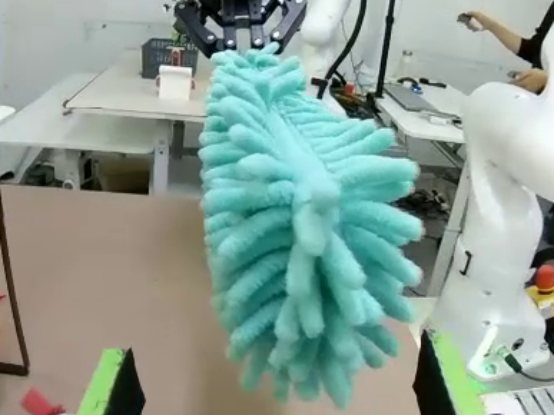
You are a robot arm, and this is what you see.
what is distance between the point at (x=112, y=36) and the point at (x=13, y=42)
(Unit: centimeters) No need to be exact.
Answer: 65 centimeters
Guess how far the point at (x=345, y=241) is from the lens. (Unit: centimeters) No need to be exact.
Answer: 15 centimeters
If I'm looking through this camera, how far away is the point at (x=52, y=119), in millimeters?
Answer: 1785 millimeters
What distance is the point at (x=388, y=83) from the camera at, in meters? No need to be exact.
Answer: 2.29 meters
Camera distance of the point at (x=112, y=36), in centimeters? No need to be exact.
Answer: 296 centimeters
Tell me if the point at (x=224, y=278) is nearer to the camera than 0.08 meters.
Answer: No
